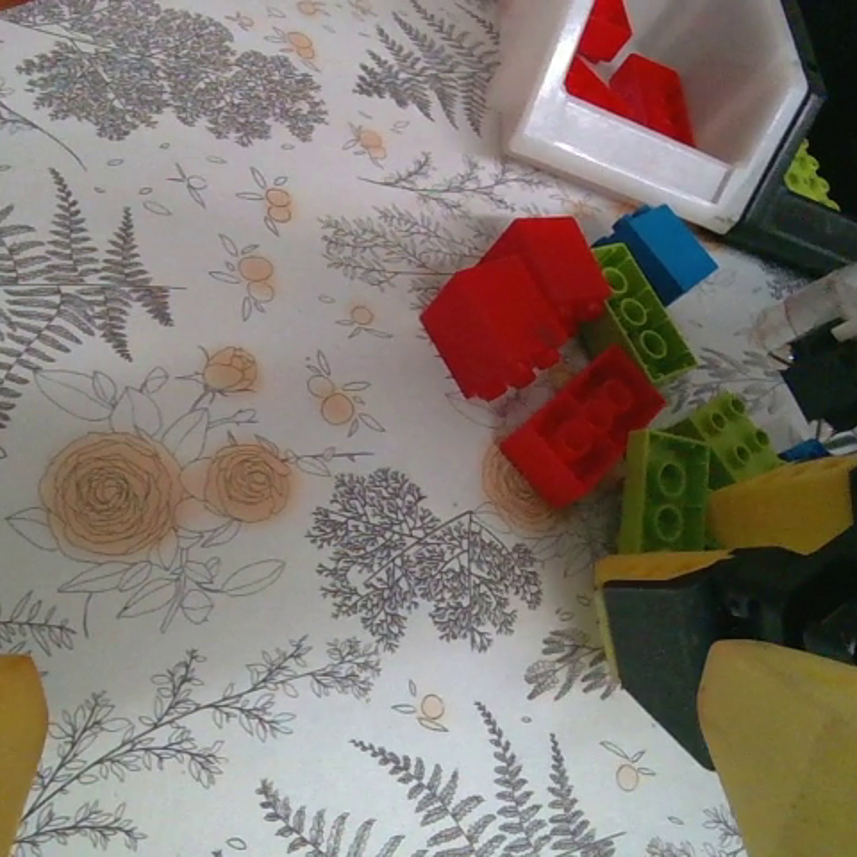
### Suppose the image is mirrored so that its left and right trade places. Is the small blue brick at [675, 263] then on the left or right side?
left

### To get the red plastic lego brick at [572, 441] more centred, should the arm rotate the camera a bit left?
no

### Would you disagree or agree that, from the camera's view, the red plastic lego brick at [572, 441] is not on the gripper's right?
disagree

